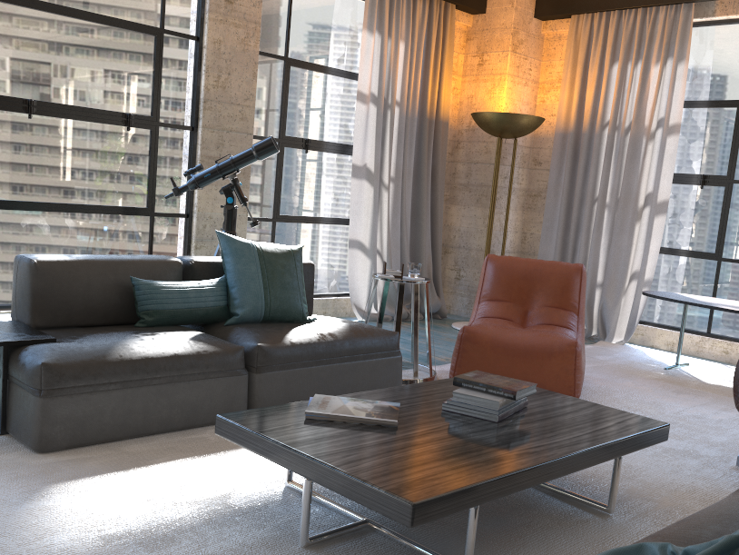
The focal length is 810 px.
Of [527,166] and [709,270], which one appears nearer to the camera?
[709,270]

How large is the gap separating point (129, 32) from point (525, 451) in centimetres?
411

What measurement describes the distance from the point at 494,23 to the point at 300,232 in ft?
8.84

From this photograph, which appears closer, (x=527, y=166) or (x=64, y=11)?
(x=64, y=11)

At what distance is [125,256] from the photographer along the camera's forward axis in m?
3.91

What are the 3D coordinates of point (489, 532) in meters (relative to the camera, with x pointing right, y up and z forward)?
(0.40, -0.86, 2.68)

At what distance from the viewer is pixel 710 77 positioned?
664cm

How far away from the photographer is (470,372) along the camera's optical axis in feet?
10.4

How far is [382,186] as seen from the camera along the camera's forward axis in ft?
22.5

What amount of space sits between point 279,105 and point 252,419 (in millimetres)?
4083

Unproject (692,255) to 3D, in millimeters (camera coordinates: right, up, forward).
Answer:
(2677, 179, 6735)

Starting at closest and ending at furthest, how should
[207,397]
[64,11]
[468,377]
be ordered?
[468,377] → [207,397] → [64,11]

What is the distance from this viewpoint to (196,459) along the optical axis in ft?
10.3

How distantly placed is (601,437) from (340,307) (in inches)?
169

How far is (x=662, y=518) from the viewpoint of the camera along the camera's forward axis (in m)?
2.97

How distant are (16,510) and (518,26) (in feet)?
20.3

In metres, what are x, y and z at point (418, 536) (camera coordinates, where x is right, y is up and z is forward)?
(0.16, -0.84, 2.59)

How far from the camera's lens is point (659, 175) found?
665 centimetres

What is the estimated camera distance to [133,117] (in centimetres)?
545

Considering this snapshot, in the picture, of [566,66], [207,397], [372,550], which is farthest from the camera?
[566,66]

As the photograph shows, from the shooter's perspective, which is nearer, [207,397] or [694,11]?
[207,397]

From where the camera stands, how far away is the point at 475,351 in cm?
476

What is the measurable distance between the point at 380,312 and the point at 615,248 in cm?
291
